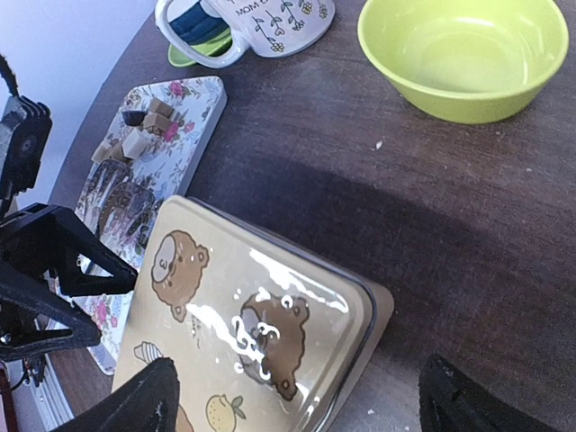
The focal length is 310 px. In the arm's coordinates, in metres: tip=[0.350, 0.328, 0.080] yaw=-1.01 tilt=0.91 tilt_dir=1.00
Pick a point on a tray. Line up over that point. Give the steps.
Tray: pixel (193, 94)
Spot straight below the gripper: (307, 374)
Error right in the image ≈ -0.142 m
Error up in the image ≈ 0.238 m
Image right, in the arm's axes = (cos(yaw), sin(yaw)) = (cos(-1.01), sin(-1.01)) = (0.532, -0.847)
Image up, in the arm's axes = (-sin(yaw), cos(yaw)) = (0.847, 0.532)
Move = error right · image right + error up · image up = -0.142 · (0.532, -0.847) + 0.238 · (0.847, 0.532) = (0.126, 0.247) m
Target = tip + move = (0.350, 0.328) + (0.126, 0.247) = (0.476, 0.575) m
Distance to move = √(0.126² + 0.247²) = 0.277 m
Lined up before the move (within 0.02 m)? 0.277 ≥ 0.02, so no
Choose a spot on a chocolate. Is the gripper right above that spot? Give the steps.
Chocolate: pixel (136, 146)
Spot straight below the gripper: (307, 374)
Error right in the image ≈ -0.210 m
Error up in the image ≈ 0.194 m
Image right, in the arm's axes = (cos(yaw), sin(yaw)) = (cos(-1.01), sin(-1.01)) = (0.532, -0.847)
Image up, in the arm's axes = (-sin(yaw), cos(yaw)) = (0.847, 0.532)
Move = error right · image right + error up · image up = -0.210 · (0.532, -0.847) + 0.194 · (0.847, 0.532) = (0.053, 0.281) m
Target = tip + move = (0.350, 0.328) + (0.053, 0.281) = (0.403, 0.609) m
Distance to move = √(0.053² + 0.281²) = 0.286 m
Lined up (within 0.02 m)? 0.286 ≥ 0.02, so no
